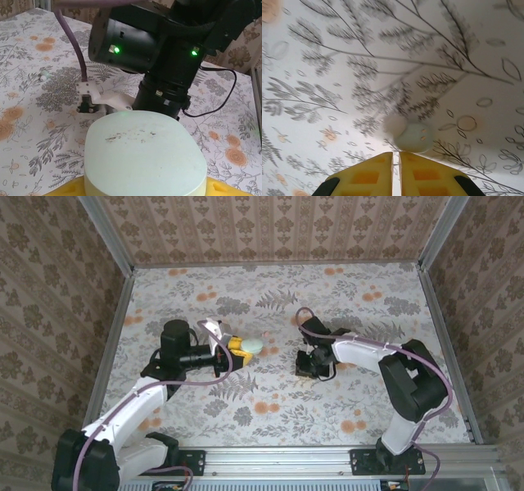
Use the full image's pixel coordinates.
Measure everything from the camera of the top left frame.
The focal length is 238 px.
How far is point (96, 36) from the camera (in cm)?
23.2
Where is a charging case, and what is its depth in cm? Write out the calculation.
Location: (143, 165)
Edges: (84, 180), (206, 180)
Size in pixels = 206 - 84 = 122 px
True size ≈ 3.5 cm
Depth = focal length * true size / size in pixels = 238 * 3.5 / 122 = 6.8 cm
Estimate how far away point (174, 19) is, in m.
0.232
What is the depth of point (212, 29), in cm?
21.6
